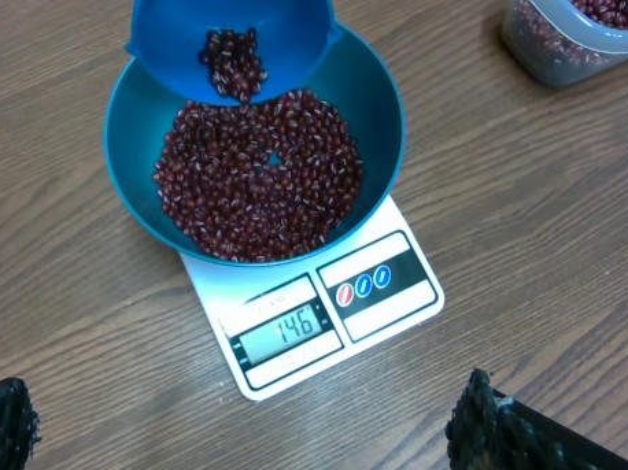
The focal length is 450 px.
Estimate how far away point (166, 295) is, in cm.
32.3
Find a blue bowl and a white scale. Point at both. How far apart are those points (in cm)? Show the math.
Blue bowl: pixel (351, 81), depth ≈ 28.1 cm
White scale: pixel (299, 314), depth ≈ 29.9 cm
Gap across the image ≈ 15.3 cm
Depth gap = 29.9 - 28.1 = 1.8 cm
Straight-line distance = √(gap across the image² + depth gap²) = √(15.3² + 1.8²) = 15.4 cm
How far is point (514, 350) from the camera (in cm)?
30.5
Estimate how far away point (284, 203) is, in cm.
28.7
